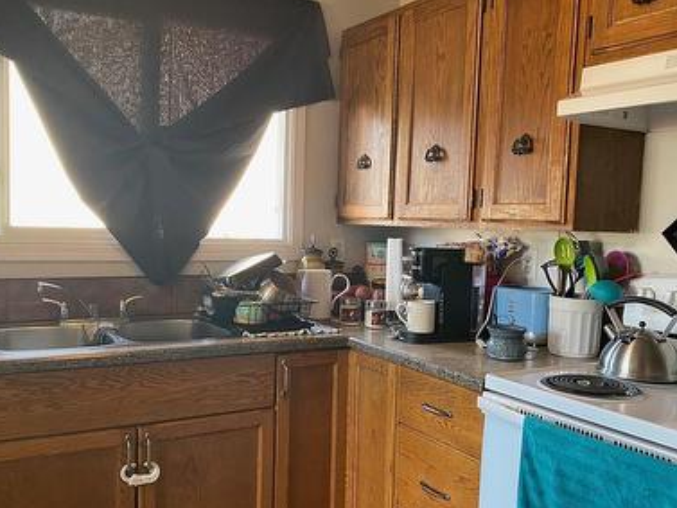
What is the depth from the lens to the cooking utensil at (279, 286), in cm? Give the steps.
Opposite edges: (258, 288), (296, 288)
Physical size parallel to the image plane ≈ 14.2 cm
Apparent size = 296 - 258 = 38 px
Focal length ≈ 660 px
Distance = focal length * physical size / apparent size = 660 * 14.2 / 38 = 246.6 cm
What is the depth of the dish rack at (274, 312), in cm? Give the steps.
Opposite edges: (235, 308), (306, 308)
Physical size parallel to the image plane ≈ 26.5 cm
Apparent size = 306 - 235 = 71 px
Distance = focal length * physical size / apparent size = 660 * 26.5 / 71 = 246.3 cm
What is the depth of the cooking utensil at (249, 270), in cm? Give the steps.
Opposite edges: (231, 288), (274, 252)
Physical size parallel to the image plane ≈ 21.4 cm
Apparent size = sqrt((274 - 231)^2 + (288 - 252)^2) = 56 px
Distance = focal length * physical size / apparent size = 660 * 21.4 / 56 = 252.2 cm
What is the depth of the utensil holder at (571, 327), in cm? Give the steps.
Opposite edges: (576, 297), (576, 359)
Physical size parallel to the image plane ≈ 18.8 cm
Apparent size = 359 - 297 = 62 px
Distance = focal length * physical size / apparent size = 660 * 18.8 / 62 = 200.1 cm
